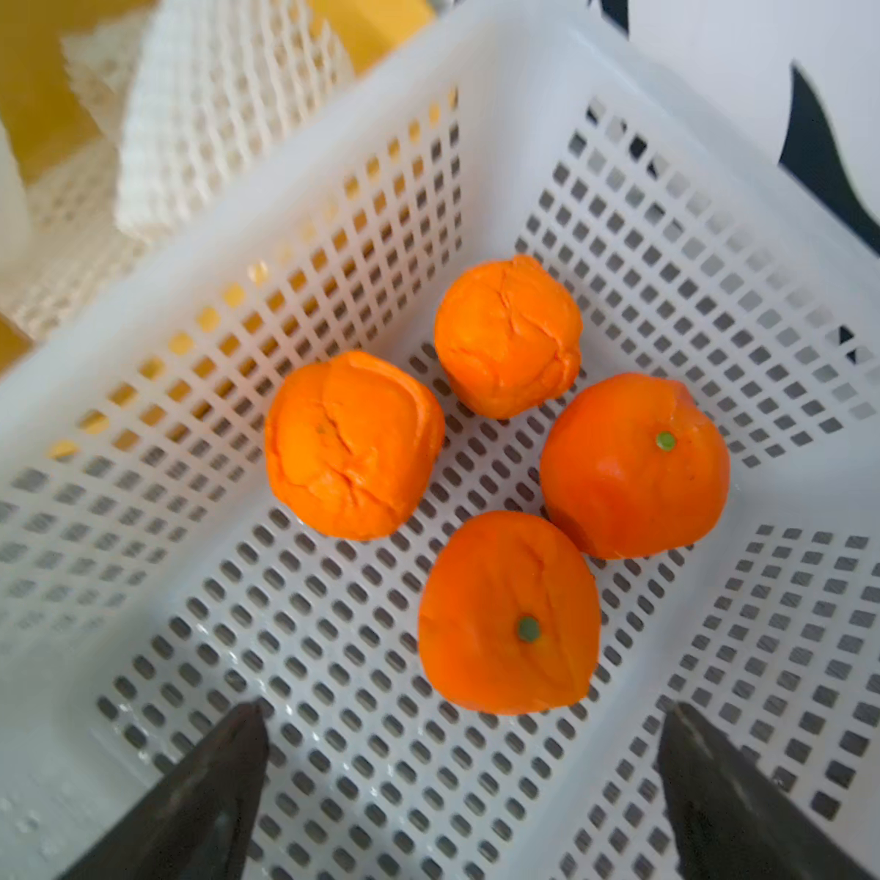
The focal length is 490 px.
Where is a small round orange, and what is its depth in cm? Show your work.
Pixel: (508, 606)
Endpoints: (419, 606), (601, 620)
Size in pixels = √((601 - 419)² + (620 - 606)²) = 183 px
True size ≈ 6.7 cm
Depth = focal length × true size / size in pixels = 490 × 6.7 / 183 = 17.9 cm
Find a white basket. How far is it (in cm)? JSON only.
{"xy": [53, 609], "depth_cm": 17.1}
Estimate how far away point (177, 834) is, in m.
0.06
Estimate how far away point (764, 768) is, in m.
0.18
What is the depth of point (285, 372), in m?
0.20
